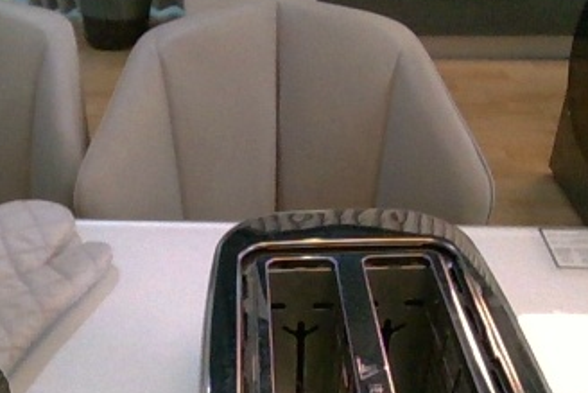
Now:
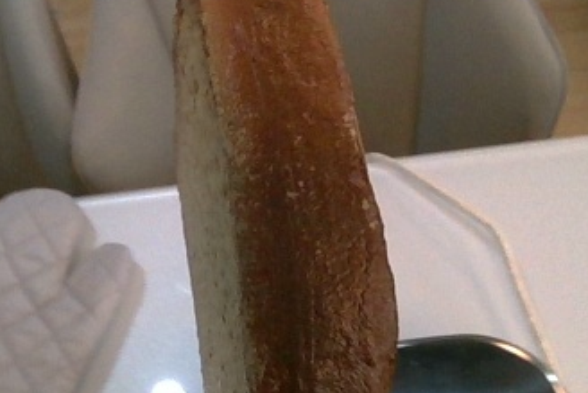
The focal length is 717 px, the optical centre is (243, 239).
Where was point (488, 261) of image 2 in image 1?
hidden
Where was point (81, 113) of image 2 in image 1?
[90, 158]
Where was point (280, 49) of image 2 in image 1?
moved
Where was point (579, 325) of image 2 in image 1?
hidden
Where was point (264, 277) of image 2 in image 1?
moved
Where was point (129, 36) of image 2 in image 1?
[145, 106]
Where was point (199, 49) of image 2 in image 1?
moved
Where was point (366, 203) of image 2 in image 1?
moved
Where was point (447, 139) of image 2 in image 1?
hidden
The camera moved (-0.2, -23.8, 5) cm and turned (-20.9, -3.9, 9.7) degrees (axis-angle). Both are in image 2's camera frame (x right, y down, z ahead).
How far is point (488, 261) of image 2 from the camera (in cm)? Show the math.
In image 1: hidden, so can't triangulate
Estimated depth ≈ 57.8 cm
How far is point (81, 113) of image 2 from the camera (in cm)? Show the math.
In image 1: (90, 158)
Lens distortion: small
With the camera's turn undone = (90, 158) rotated by (20.9, 3.9, -9.7) degrees = (91, -100)
Disparity in y = -100 − 113 = -213 px
Pixels from centre = -100 − 239 = -339 px
Depth = (focal length × move down − pixels from centre × move ahead) / disparity = (717 × (-23.8) − (-339) × 5) / (-213) = (-17064.6 − (-1695)) / (-213) = -15369.6 / (-213) = 72.2 cm
